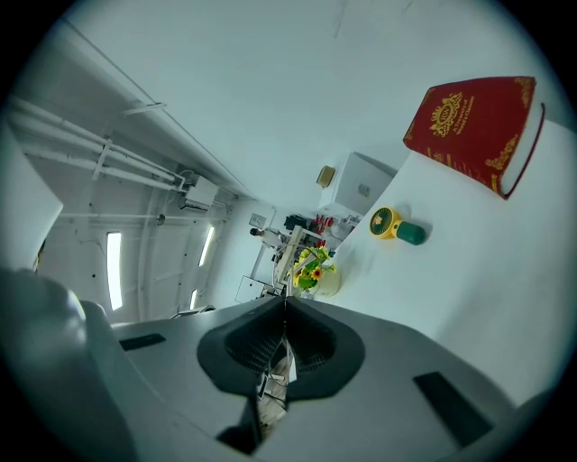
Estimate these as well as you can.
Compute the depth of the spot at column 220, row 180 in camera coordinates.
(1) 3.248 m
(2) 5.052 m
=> 1
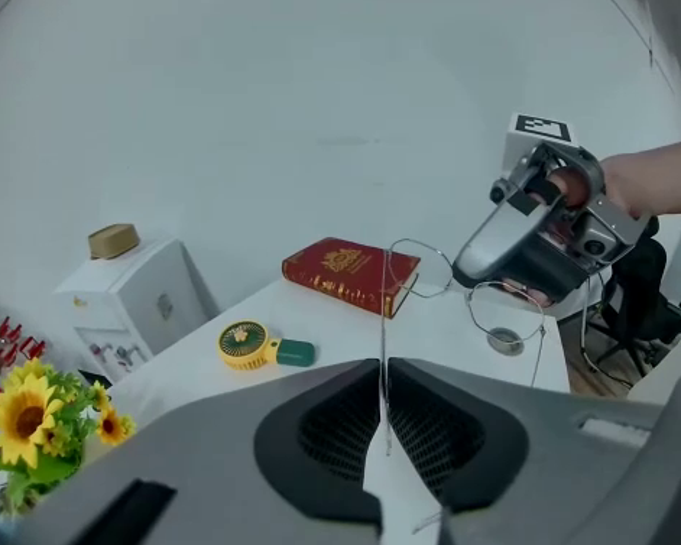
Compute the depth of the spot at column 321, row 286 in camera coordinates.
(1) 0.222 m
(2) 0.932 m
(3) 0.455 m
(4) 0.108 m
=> 3
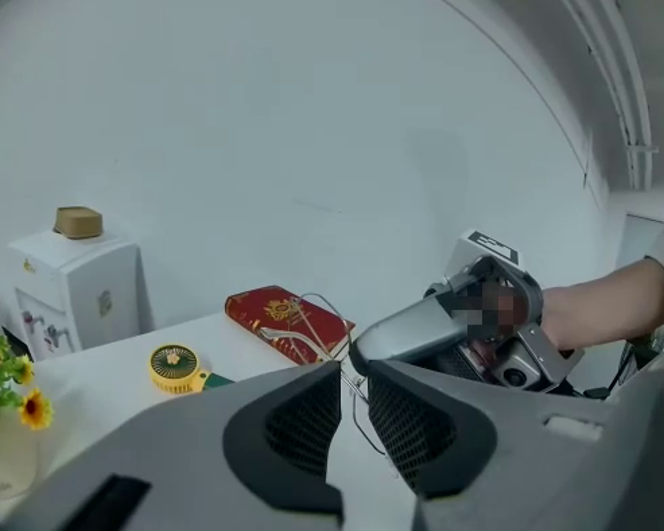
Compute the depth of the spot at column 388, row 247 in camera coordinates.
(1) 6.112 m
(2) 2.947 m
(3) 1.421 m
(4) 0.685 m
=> 4
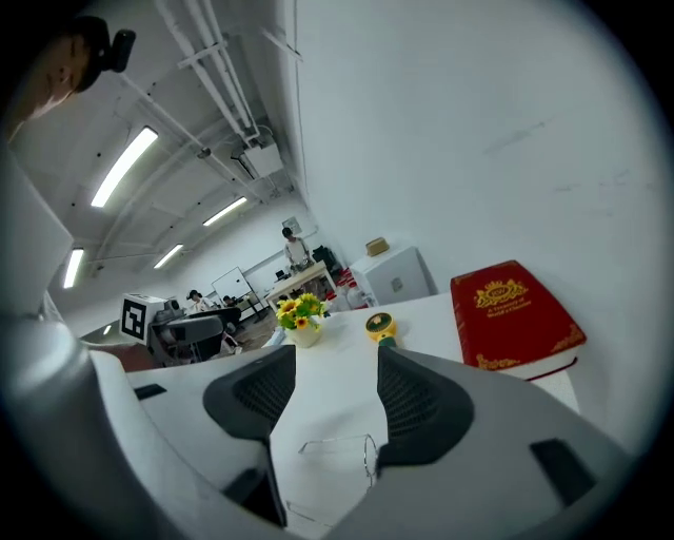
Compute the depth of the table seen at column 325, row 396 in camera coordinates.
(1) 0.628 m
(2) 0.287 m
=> 2
